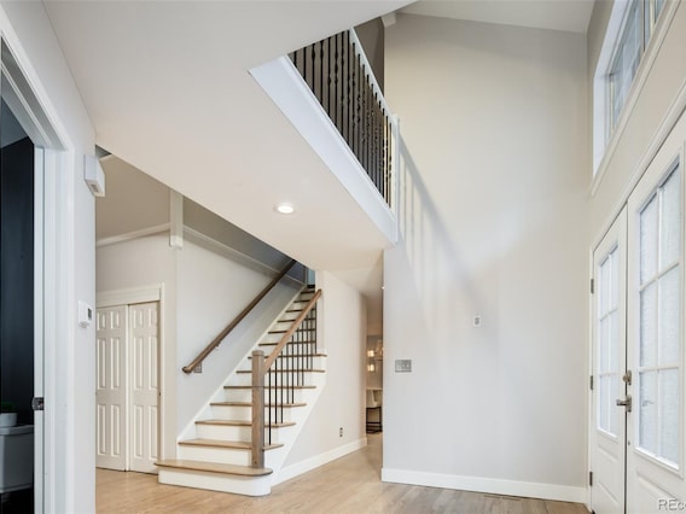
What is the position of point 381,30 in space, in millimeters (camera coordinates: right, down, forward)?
(452, -2688, 6988)

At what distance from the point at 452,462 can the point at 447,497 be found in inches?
15.1

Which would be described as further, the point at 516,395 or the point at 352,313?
the point at 352,313

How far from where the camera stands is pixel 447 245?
5.43m

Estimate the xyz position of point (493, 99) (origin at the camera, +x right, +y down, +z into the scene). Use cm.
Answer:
(139, -146, 543)

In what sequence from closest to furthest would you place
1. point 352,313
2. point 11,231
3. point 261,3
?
1. point 261,3
2. point 11,231
3. point 352,313

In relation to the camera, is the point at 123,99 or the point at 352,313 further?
the point at 352,313

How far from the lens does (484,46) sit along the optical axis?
550 cm

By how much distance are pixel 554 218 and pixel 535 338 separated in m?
1.05

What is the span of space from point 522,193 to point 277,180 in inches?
99.8

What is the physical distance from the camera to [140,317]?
20.3ft

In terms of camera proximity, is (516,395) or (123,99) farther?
(516,395)

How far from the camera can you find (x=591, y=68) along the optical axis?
485 centimetres

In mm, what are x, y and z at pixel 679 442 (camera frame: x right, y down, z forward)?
(1190, 656, 2072)

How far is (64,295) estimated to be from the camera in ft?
7.39

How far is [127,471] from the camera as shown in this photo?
5.99m

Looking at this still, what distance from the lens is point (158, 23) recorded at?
6.77 feet

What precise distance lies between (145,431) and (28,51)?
193 inches

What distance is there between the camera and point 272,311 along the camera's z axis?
7.43 meters

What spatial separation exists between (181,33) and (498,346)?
3.92 m

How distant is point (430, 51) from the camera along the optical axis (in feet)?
18.6

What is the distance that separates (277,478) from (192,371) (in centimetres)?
135

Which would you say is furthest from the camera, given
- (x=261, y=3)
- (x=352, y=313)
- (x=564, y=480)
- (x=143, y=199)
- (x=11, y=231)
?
(x=352, y=313)
